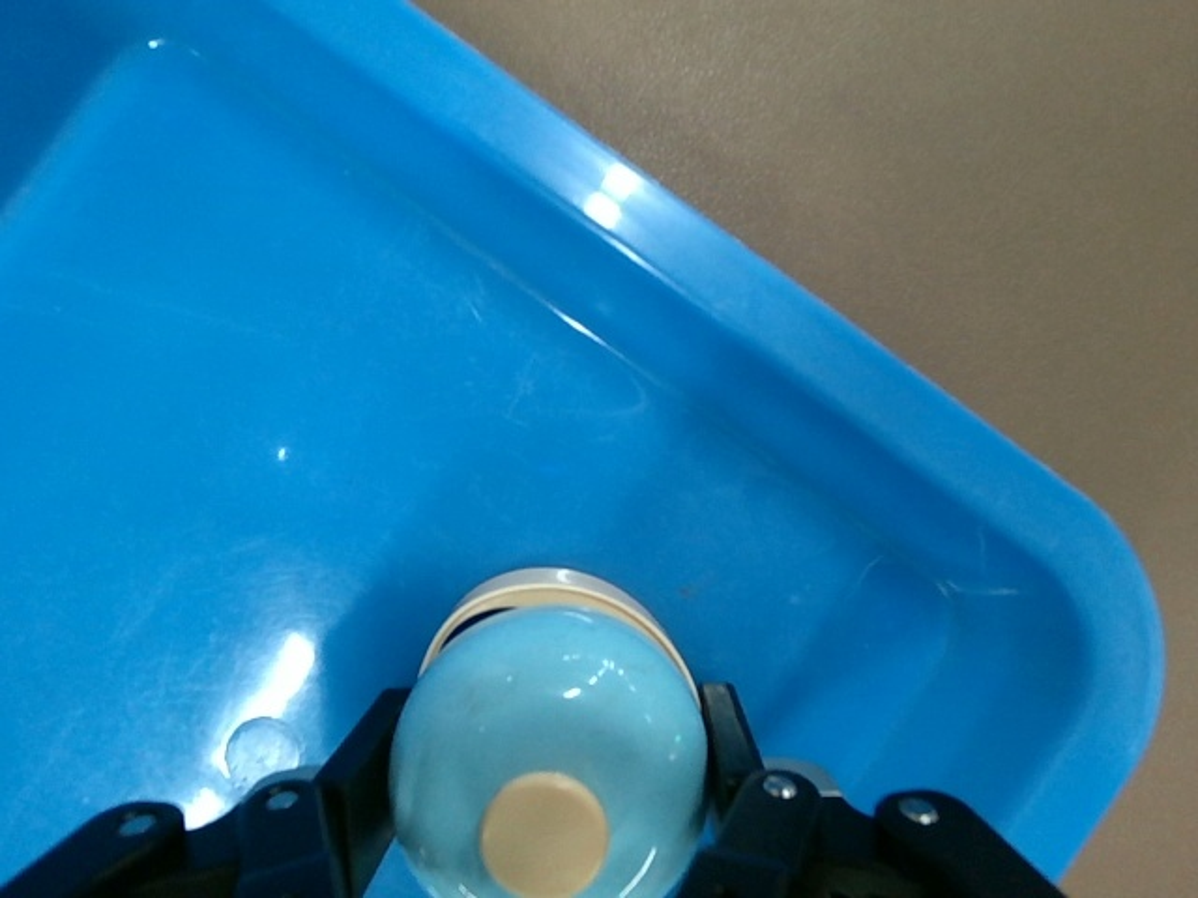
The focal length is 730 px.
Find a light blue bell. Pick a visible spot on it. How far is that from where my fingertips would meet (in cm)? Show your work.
Where the fingertips would meet: pixel (555, 715), depth ≈ 16.4 cm
Light blue bell: pixel (549, 767), depth ≈ 11.6 cm
Ahead = object depth − fingertip depth = 11.6 − 16.4 = -4.8 cm
Right of the fingertips ≈ 0.2 cm
Down from the fingertips ≈ -0.9 cm
Total distance = √(ahead² + right² + down²) = √((-4.8)² + 0.2² + (-0.9)²) = 4.9 cm
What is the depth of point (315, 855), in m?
0.09
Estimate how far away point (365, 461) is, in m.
0.15
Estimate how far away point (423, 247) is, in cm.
15.4
